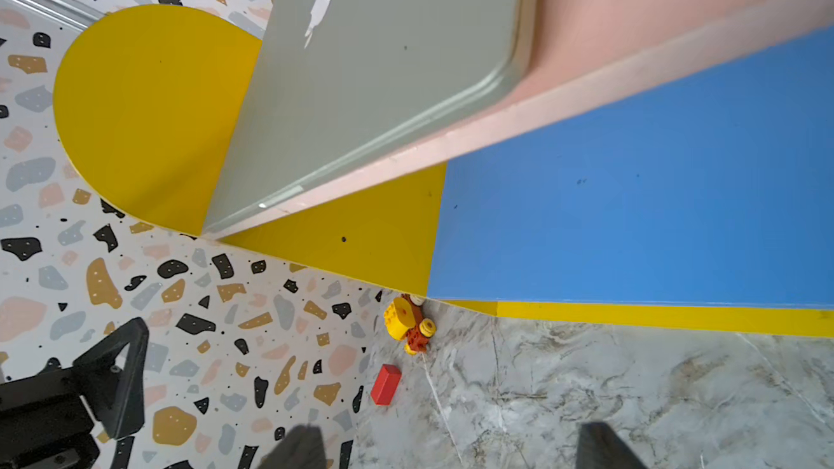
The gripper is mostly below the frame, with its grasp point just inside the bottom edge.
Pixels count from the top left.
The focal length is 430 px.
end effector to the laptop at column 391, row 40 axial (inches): 3.7
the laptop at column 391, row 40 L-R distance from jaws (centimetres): 2.3 left
